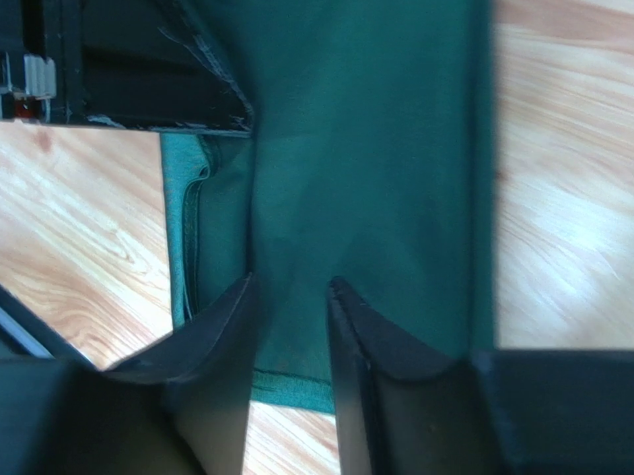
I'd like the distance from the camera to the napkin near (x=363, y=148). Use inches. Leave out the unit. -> 7.3
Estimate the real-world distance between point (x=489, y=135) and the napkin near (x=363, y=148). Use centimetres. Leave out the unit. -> 5.0
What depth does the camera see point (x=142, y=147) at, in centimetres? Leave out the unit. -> 23.5
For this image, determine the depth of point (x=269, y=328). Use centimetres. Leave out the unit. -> 21.1
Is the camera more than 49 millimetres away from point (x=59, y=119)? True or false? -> True
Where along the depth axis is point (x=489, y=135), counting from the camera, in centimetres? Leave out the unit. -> 16.9
